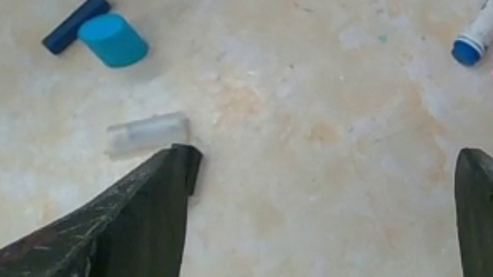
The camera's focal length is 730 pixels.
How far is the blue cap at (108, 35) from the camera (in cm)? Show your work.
Real size ≈ 3.2 cm
Edges: (93, 20), (135, 62)
Size in the image = √((135 − 93)² + (62 − 20)²) = 59 px
Distance = focal length × real size ÷ size in the image = 730 × 3.2 ÷ 59 = 39.6 cm
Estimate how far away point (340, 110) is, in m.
0.36
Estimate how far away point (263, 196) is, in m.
0.35
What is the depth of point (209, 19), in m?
0.40
